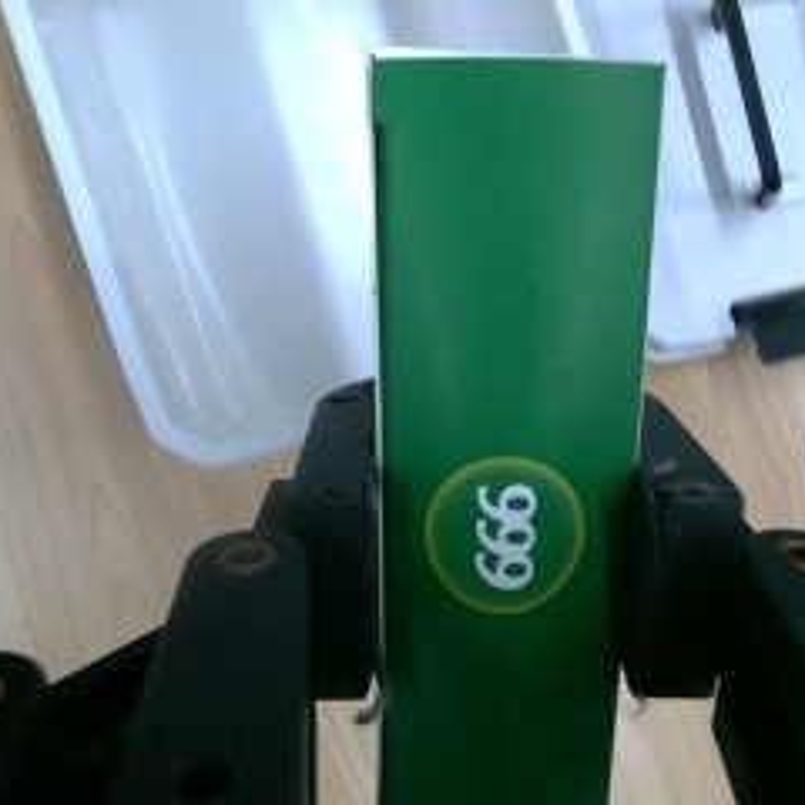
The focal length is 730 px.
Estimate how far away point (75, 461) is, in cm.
33.6
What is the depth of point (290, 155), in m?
0.355
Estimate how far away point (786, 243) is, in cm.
37.7
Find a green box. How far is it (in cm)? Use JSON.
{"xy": [518, 139], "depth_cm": 7.3}
